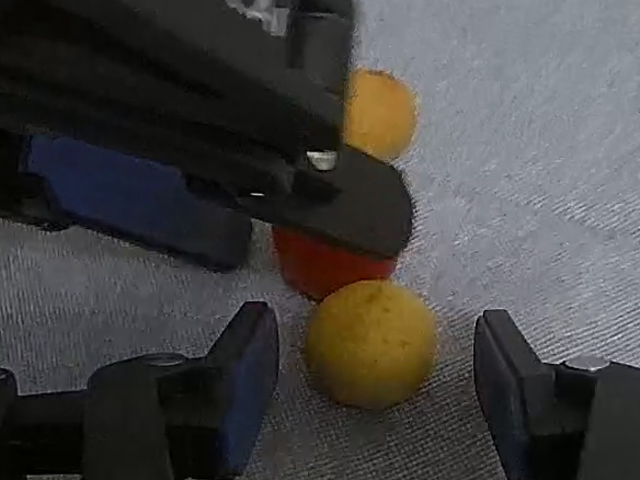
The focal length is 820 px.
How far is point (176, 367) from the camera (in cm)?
9.8
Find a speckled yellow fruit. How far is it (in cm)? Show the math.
Location: (369, 335)
Endpoints: (305, 345), (434, 345)
Apparent size = 434 - 305 = 129 px
Actual size ≈ 2.6 cm
Depth = focal length * actual size / apparent size = 820 * 2.6 / 129 = 16.5 cm
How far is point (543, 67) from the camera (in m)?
0.238
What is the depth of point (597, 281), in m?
0.191
